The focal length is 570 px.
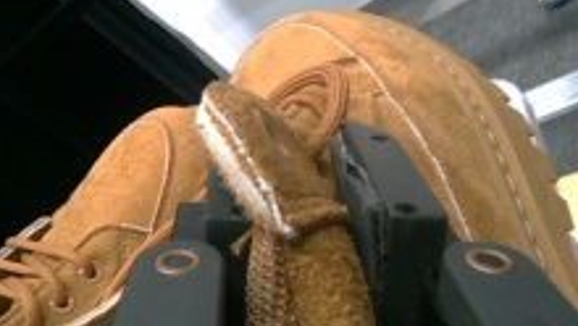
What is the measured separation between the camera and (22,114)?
127.8 cm

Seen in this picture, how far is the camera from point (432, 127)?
0.157 metres

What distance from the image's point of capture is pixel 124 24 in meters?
1.396

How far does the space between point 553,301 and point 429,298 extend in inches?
0.59

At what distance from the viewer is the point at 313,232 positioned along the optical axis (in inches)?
3.38

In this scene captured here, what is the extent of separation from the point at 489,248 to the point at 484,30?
1.479 m

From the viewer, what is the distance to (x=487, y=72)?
1375mm

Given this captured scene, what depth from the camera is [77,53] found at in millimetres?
1242

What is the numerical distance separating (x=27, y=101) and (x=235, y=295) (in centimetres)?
136.0

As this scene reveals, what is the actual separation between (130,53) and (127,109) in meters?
0.152

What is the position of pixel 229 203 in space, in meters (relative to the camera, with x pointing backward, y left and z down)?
(-0.090, 0.010, 0.006)

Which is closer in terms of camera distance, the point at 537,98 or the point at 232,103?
the point at 232,103

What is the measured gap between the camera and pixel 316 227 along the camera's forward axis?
0.086 metres

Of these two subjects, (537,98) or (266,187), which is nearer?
(266,187)

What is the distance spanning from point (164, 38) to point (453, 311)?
1.606 meters

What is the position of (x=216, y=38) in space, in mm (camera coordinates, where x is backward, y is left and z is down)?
(-1806, 234, -402)

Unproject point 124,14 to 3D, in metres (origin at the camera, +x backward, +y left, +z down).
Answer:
(-1.433, 0.425, -0.384)

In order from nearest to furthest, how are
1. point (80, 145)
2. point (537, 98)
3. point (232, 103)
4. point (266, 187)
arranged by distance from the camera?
1. point (266, 187)
2. point (232, 103)
3. point (537, 98)
4. point (80, 145)

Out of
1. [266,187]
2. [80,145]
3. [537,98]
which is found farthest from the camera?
[80,145]

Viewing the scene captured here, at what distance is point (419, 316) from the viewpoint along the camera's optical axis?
0.080m

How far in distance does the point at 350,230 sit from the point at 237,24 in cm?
175.0

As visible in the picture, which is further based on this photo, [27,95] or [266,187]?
[27,95]

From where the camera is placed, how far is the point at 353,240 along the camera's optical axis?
88 mm
